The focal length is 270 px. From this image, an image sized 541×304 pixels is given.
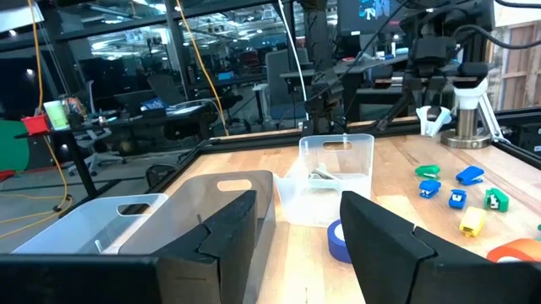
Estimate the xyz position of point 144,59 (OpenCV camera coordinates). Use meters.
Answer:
(-1.710, -1.266, 3.610)

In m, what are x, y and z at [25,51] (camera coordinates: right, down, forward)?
(-2.971, -1.238, 3.258)

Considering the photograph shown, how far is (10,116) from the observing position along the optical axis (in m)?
3.34

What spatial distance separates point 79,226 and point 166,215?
14.0 centimetres

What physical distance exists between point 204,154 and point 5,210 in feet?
11.48

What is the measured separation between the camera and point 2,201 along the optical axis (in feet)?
10.61

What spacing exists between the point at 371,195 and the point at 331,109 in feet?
0.94

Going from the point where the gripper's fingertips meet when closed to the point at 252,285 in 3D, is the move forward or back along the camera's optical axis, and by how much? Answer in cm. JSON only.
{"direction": "forward", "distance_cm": 16.8}

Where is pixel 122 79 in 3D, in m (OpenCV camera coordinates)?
(-2.017, -1.004, 3.634)

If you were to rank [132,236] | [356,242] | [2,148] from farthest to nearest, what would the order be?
1. [2,148]
2. [132,236]
3. [356,242]

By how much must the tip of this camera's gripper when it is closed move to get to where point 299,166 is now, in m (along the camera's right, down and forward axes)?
(0.045, 0.006, 0.455)

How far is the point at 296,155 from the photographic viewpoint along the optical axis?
723 millimetres

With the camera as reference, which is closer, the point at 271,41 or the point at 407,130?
the point at 407,130

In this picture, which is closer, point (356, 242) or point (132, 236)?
point (356, 242)

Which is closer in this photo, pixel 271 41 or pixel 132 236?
pixel 132 236

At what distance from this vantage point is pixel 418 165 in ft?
1.89

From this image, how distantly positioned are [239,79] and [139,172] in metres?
1.68

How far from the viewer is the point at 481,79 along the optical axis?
50.8cm

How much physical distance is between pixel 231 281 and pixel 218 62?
143.40 inches

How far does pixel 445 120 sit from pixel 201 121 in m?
1.98

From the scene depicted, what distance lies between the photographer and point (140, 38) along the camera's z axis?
3544mm

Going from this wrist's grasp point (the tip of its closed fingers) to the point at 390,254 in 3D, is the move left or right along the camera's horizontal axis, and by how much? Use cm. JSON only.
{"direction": "right", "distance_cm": 1.9}

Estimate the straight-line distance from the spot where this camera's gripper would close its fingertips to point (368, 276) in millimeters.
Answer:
38

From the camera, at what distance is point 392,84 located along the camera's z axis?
1.799 ft

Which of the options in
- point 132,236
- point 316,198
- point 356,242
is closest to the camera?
point 356,242

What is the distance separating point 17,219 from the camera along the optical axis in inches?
106.68

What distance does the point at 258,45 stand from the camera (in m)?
3.42
